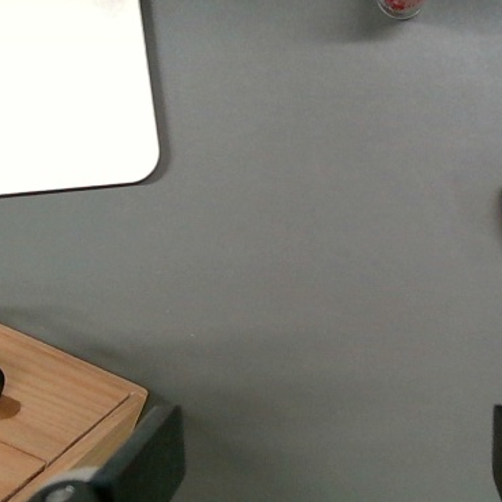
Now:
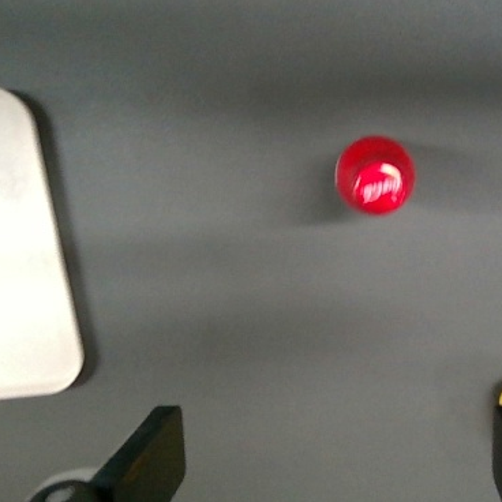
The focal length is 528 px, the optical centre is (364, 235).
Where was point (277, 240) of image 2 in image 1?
[323, 54]
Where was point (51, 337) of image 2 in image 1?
[134, 136]
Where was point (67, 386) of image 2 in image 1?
[145, 178]
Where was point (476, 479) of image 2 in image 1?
[487, 274]
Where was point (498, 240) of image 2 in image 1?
out of view
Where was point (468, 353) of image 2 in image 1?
[480, 157]
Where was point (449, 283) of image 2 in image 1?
[464, 93]
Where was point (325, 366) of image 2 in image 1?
[359, 165]
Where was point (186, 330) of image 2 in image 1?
[245, 131]
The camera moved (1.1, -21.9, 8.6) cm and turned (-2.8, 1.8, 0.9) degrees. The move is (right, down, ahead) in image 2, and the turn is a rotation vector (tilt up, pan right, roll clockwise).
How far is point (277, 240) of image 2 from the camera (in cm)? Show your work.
Same point in image 1: (323, 54)
Lens distortion: small
Without the rotation = (323, 54) rotated by (2.8, -1.8, -0.9) degrees = (302, 25)
Disparity in y = 25 - 240 = -215 px
Pixels from centre = 25 - 235 = -210 px
Depth = (focal length * move down - pixels from centre * move ahead) / disparity = (528 * (-21.9) - (-210) * 8.6) / (-215) = (-11563.2 - (-1806)) / (-215) = -9757.2 / (-215) = 45.4 cm
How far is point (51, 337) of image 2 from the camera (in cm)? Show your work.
Same point in image 1: (134, 136)
Lens distortion: small
Without the rotation = (134, 136) rotated by (2.8, -1.8, -0.9) degrees = (110, 111)
Disparity in y = 111 - 337 = -226 px
Pixels from centre = 111 - 235 = -124 px
Depth = (focal length * move down - pixels from centre * move ahead) / disparity = (528 * (-21.9) - (-124) * 8.6) / (-226) = (-11563.2 - (-1066.4)) / (-226) = -10496.8 / (-226) = 46.4 cm
